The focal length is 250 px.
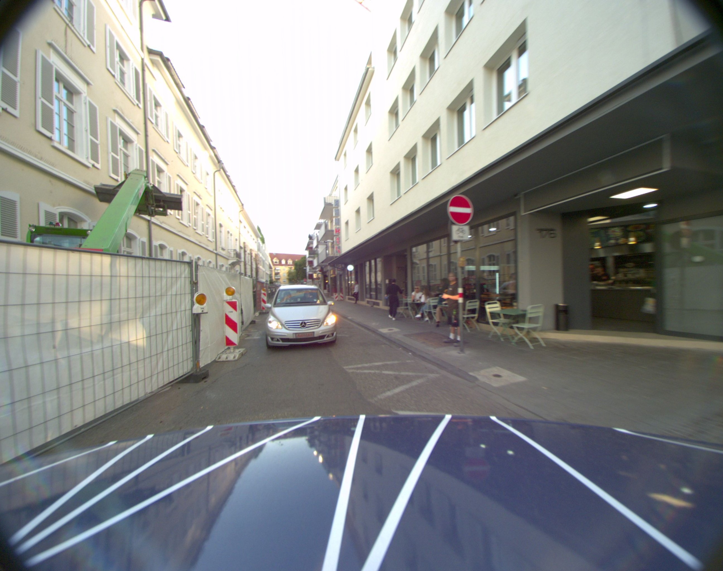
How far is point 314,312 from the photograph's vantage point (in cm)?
665

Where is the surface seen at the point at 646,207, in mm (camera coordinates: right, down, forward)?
(5822, -1655, 5203)

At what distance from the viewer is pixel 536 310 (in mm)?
5789

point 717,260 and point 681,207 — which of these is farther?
point 681,207

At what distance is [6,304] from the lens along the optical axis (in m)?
2.07

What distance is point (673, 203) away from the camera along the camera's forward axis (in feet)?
16.5

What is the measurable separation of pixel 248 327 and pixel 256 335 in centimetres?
120

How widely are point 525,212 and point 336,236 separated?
80.3 ft

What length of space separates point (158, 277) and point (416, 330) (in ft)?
22.7

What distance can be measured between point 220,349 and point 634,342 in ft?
28.5

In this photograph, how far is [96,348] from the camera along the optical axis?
2772 millimetres

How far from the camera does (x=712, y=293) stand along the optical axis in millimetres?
4656

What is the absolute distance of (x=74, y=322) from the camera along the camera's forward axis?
8.33 feet

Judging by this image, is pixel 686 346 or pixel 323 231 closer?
pixel 686 346

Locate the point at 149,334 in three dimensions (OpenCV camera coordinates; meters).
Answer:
(-2.87, 0.61, 3.40)

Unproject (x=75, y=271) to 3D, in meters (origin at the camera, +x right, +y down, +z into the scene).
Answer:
(-2.86, -0.16, 2.52)

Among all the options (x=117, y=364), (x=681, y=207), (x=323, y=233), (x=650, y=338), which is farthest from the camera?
(x=323, y=233)

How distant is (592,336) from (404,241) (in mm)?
7470

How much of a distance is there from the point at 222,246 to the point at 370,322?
20.5 m

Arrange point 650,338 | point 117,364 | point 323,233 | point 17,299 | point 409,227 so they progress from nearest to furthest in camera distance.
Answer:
point 17,299
point 117,364
point 650,338
point 409,227
point 323,233

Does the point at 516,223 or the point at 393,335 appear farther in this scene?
the point at 393,335

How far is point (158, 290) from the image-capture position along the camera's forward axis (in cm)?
356

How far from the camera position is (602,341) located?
550cm
